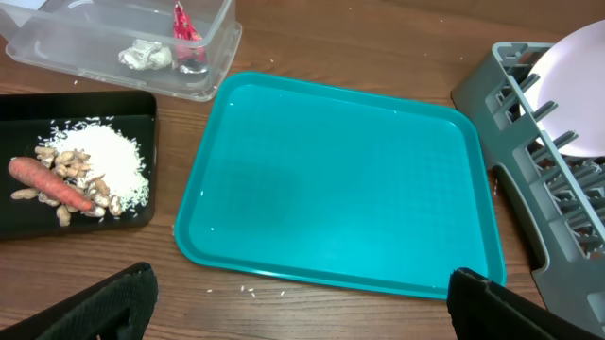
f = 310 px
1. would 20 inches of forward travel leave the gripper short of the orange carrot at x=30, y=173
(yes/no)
No.
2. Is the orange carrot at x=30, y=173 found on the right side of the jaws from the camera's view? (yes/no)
No.
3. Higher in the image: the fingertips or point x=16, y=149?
Point x=16, y=149.
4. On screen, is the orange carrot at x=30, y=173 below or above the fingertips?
Above.
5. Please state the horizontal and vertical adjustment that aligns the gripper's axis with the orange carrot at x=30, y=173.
Left by 12.0 inches, then down by 3.1 inches.
